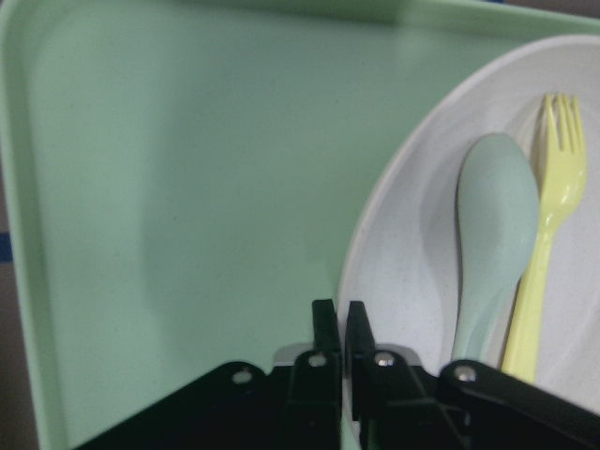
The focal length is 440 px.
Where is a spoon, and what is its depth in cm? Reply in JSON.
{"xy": [497, 197], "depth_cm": 19.0}
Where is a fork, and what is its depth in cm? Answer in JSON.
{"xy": [563, 175], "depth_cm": 21.3}
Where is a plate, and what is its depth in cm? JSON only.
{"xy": [403, 262], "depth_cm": 19.5}
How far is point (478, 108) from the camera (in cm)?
18.5
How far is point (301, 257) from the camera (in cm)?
19.0
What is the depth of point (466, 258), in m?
0.204
